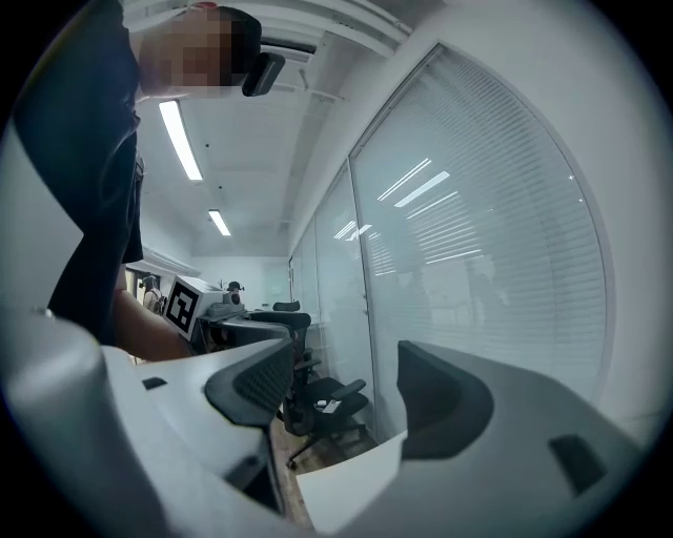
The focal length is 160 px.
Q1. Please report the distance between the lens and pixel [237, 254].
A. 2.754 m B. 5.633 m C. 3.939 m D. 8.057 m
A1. C.

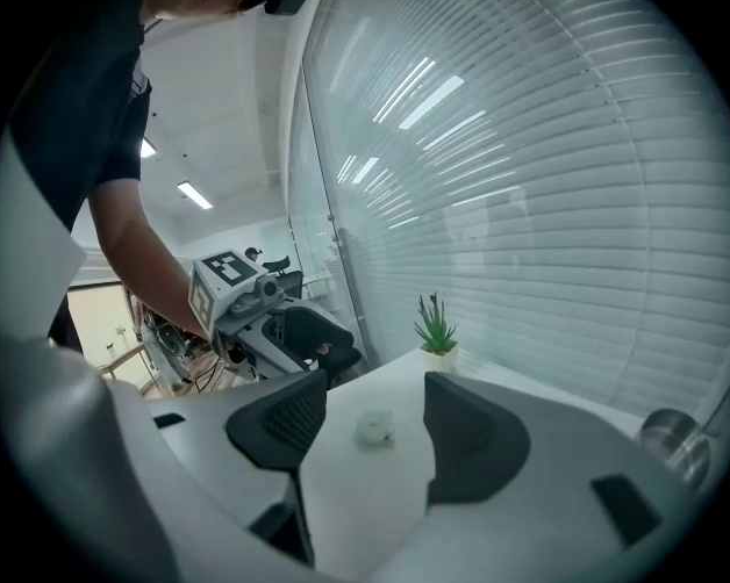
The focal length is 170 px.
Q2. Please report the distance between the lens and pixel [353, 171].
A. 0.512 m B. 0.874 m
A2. A.

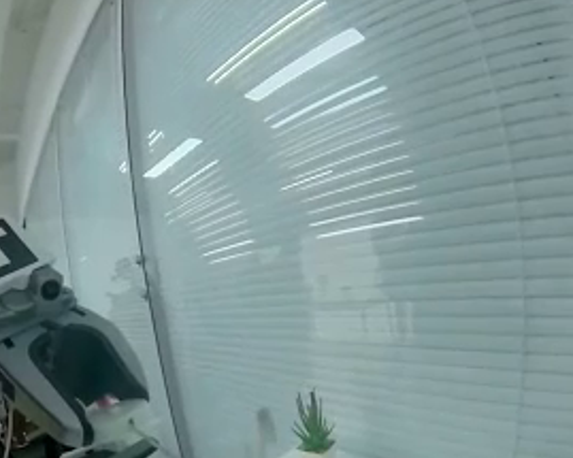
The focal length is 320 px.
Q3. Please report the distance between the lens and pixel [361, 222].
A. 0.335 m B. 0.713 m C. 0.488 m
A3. C.

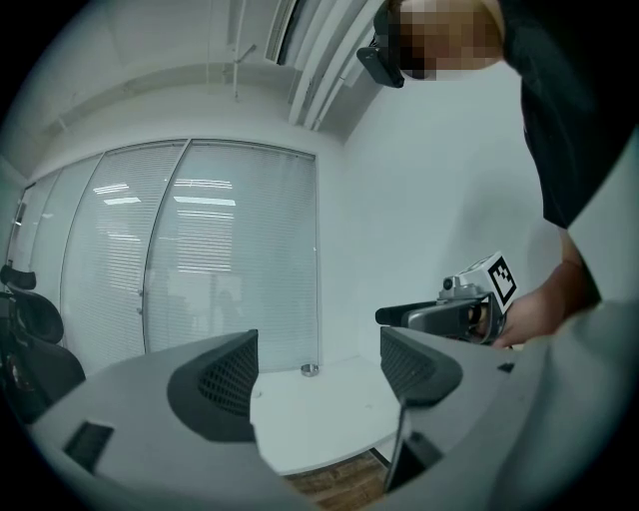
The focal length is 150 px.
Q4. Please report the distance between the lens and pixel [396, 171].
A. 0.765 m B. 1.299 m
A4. A.

